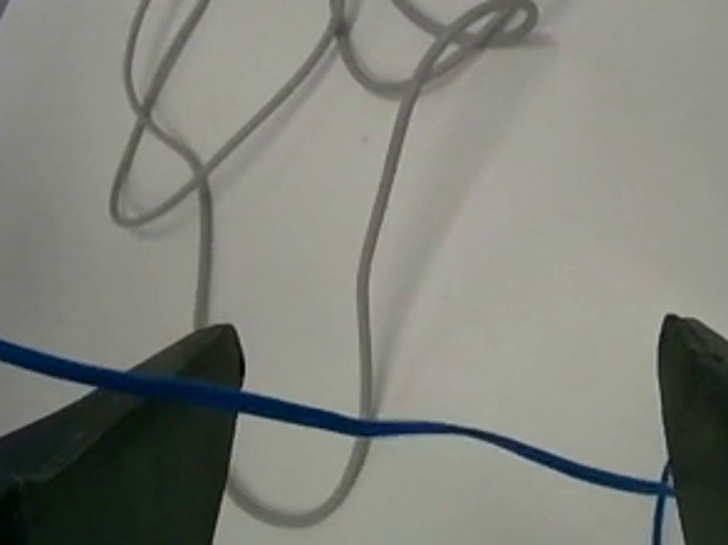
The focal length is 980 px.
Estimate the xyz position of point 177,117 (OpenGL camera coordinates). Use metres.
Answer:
(-0.086, 0.073, -0.468)

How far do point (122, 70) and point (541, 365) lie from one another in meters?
0.31

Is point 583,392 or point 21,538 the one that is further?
point 583,392

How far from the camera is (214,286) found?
1.375 feet

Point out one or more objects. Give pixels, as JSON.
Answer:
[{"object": "thin grey cable", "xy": [372, 239]}]

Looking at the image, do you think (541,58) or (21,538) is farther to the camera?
(541,58)

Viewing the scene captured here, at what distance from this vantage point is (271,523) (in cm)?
36.4

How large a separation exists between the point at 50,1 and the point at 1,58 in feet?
0.19

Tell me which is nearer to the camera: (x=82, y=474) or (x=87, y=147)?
(x=82, y=474)

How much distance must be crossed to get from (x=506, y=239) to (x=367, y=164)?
76 millimetres

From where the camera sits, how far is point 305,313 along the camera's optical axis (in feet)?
1.23

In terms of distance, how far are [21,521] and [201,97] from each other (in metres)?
0.39

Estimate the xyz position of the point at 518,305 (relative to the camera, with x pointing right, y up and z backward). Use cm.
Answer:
(4.8, -1.0, -30.3)

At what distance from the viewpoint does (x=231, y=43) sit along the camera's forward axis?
44.8 cm

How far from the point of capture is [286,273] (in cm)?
38.7

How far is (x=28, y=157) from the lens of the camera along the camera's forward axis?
1.864ft

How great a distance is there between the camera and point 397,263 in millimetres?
345

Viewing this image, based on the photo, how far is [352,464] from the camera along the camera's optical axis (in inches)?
13.41
